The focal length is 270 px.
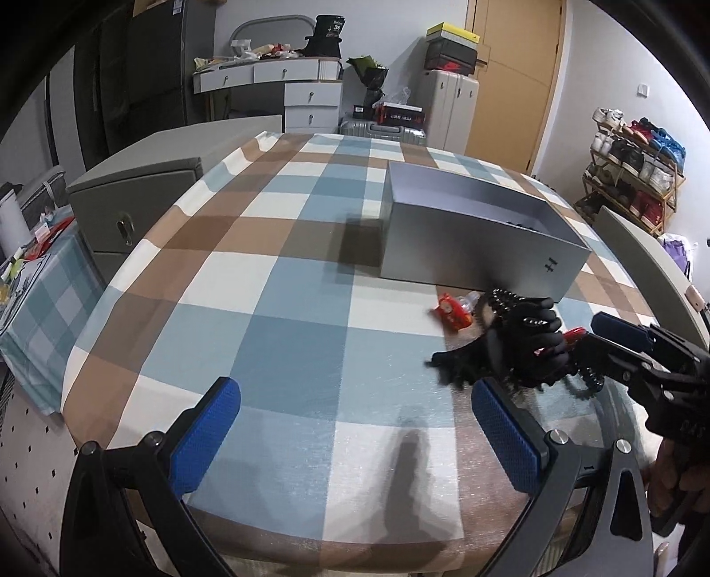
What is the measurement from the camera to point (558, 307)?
206 millimetres

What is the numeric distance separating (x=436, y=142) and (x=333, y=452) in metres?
1.761

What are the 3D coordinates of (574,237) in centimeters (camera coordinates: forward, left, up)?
(18.6, -20.1, 6.0)

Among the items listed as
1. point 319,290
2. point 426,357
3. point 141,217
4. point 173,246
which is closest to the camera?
point 426,357

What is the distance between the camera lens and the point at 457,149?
1.456 m

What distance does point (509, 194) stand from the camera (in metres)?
0.233

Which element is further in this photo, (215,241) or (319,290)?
(215,241)

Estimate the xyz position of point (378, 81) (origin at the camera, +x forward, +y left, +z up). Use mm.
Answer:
(1381, -154, 1485)

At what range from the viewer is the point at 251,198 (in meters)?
0.288

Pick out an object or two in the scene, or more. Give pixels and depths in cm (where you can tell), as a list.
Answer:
- table (275, 275): 19.9 cm
- shoe rack (635, 164)
- grey cabinet (133, 200): 31.6 cm
- open grey box (479, 249): 18.0 cm

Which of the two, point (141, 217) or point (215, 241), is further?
point (141, 217)

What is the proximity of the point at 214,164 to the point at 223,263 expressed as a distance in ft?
0.723

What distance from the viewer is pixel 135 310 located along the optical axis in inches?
6.28

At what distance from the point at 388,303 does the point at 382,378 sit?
5.9 cm

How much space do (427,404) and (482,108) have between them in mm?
2398

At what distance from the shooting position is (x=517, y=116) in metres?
1.595

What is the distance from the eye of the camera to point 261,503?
3.72 inches

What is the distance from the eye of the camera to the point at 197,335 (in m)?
0.154
